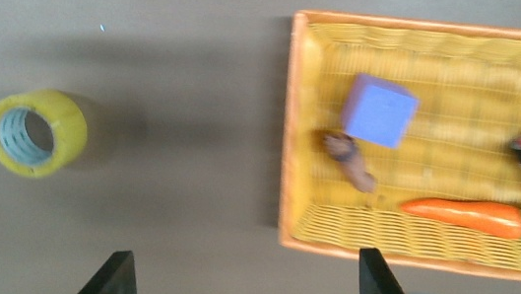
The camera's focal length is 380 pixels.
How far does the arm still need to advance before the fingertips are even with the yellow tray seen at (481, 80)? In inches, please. 11.7
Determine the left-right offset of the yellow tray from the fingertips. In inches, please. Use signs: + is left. -10.3
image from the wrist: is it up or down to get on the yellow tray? up
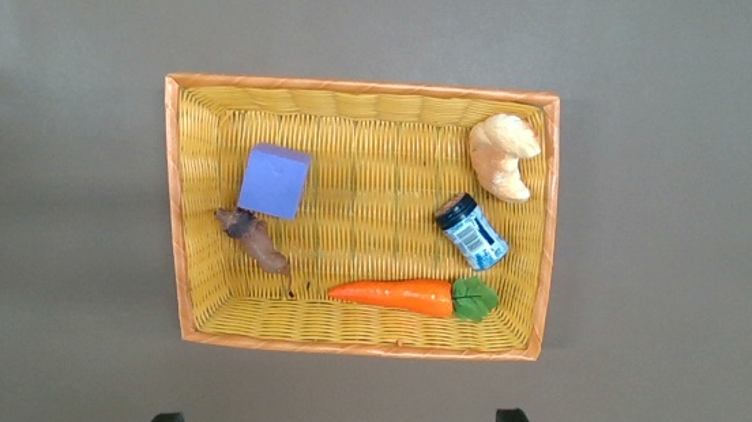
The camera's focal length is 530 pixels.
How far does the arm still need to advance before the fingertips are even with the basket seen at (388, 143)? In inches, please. 17.1
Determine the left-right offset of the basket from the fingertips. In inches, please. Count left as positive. -1.1
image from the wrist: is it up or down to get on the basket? up
